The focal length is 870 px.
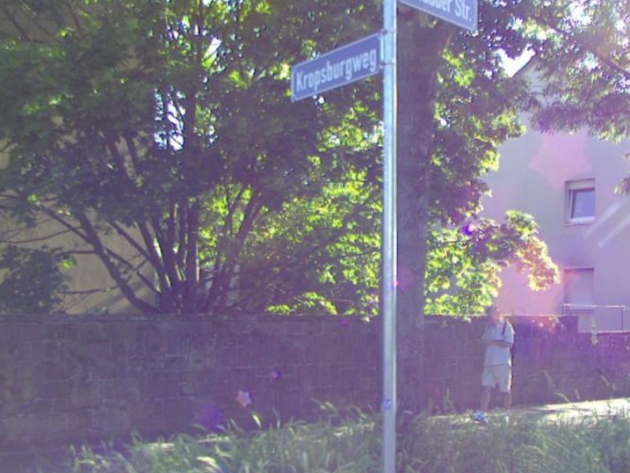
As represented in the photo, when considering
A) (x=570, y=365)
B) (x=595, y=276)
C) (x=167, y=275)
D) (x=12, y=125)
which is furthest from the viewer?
(x=595, y=276)

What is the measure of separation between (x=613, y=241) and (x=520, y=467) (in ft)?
73.6

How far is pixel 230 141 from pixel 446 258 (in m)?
6.77

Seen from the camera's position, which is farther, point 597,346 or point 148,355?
point 597,346

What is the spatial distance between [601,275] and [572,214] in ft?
7.47

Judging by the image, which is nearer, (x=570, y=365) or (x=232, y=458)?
(x=232, y=458)

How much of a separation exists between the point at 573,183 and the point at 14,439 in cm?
2304

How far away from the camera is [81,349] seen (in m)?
9.57

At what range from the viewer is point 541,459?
567cm

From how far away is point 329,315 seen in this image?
12.1 meters

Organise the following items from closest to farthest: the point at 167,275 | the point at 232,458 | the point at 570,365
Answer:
the point at 232,458 < the point at 167,275 < the point at 570,365

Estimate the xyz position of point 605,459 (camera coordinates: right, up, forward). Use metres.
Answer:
(2.15, -1.59, 6.34)

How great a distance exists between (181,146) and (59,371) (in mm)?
2750

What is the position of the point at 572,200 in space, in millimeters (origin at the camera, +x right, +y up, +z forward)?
(8346, 1084, 28671)

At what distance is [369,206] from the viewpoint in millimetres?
17210

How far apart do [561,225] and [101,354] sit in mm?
21559

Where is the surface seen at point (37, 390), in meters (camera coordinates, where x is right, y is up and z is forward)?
(-2.98, -1.59, 9.21)

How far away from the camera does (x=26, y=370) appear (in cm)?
915

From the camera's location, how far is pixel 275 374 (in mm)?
11380

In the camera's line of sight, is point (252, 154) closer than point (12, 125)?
No

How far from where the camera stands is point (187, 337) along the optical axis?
1052 centimetres

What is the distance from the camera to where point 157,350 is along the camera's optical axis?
10.2m

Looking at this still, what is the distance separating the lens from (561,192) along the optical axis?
94.0 ft
